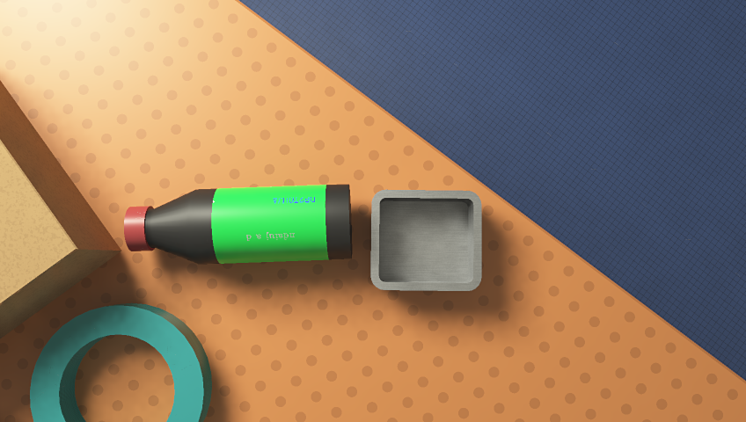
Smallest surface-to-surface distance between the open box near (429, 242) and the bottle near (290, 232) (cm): 1.3 cm
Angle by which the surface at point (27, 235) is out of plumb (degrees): 90°
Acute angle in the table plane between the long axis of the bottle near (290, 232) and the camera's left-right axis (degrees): 2°
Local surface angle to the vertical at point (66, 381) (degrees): 0°
